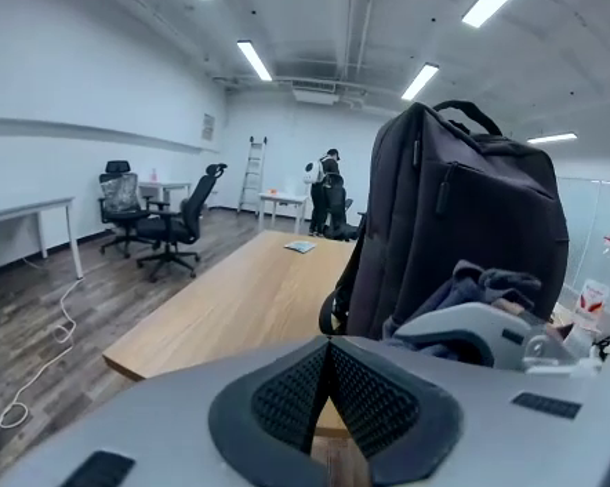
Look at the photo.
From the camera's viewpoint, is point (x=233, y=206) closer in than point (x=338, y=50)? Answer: No
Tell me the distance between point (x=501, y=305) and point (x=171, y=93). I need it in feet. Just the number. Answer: 14.8
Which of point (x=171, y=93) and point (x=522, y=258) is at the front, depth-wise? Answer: point (x=522, y=258)
